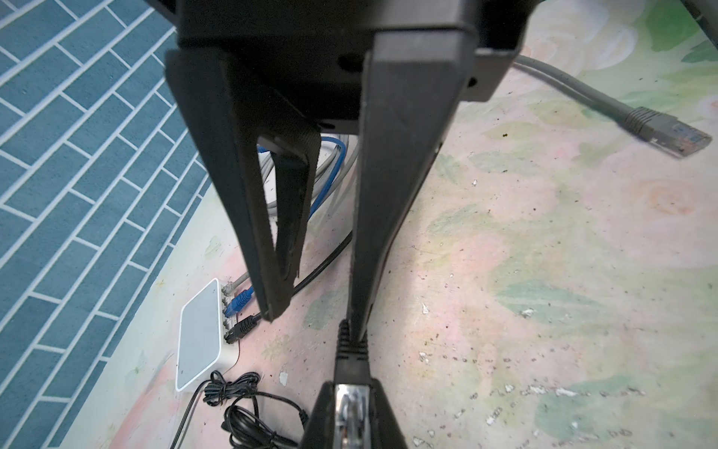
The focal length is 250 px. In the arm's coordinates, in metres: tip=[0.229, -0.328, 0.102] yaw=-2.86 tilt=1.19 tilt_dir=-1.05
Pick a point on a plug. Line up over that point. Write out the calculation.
Plug: pixel (641, 120)
Spot straight below the gripper: (421, 415)
Gap right in the image ≈ 0.182 m
Gap up in the image ≈ 0.146 m
Image right, in the arm's axes = (cos(yaw), sin(yaw)) = (cos(-2.86), sin(-2.86)) = (-0.961, -0.278)
Image up, in the arm's axes = (-sin(yaw), cos(yaw)) = (0.278, -0.961)
Move = gap right × image right + gap up × image up = 0.182 × (-0.961, -0.278) + 0.146 × (0.278, -0.961) = (-0.134, -0.191) m
New position = tip + move = (0.229, -0.328) + (-0.134, -0.191) = (0.095, -0.519) m
Length of the move = √((-0.134)² + (-0.191)²) = 0.233 m
Lined up before the move (within 0.02 m)? 0.233 ≥ 0.02, so no
